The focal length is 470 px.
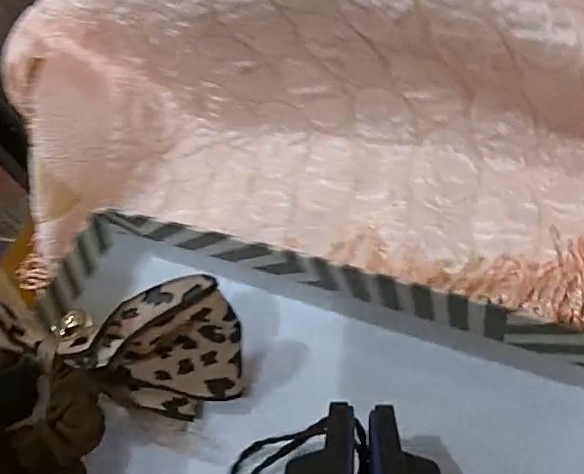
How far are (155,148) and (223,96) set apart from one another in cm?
5.6

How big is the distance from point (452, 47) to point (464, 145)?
54 millimetres

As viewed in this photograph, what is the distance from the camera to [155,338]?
0.14 m

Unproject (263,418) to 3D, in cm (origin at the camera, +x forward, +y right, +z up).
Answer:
(15.7, -1.1, -6.4)

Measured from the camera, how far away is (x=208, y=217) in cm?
23.4

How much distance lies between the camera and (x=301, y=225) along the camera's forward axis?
0.673 ft

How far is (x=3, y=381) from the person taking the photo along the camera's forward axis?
5.08 inches

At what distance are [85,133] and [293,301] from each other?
0.510 ft

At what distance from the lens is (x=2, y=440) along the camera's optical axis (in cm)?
12.3

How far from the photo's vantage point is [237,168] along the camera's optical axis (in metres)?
0.24

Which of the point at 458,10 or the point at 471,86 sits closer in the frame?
the point at 458,10

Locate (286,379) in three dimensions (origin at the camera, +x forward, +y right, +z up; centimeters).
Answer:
(16.2, -0.3, -5.1)

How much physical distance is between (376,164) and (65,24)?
0.21 meters

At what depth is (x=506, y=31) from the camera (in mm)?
131

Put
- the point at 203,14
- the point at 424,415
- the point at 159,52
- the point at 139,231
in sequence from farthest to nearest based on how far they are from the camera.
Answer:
the point at 159,52 → the point at 139,231 → the point at 203,14 → the point at 424,415

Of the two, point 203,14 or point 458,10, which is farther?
point 203,14

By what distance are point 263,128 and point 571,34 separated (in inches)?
6.17

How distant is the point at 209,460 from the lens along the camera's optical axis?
15.5cm

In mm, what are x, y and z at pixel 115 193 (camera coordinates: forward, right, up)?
(250, -100, 26)

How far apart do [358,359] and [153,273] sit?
4.43 inches

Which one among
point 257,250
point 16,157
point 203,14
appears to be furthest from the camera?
point 16,157

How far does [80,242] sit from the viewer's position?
0.20 metres
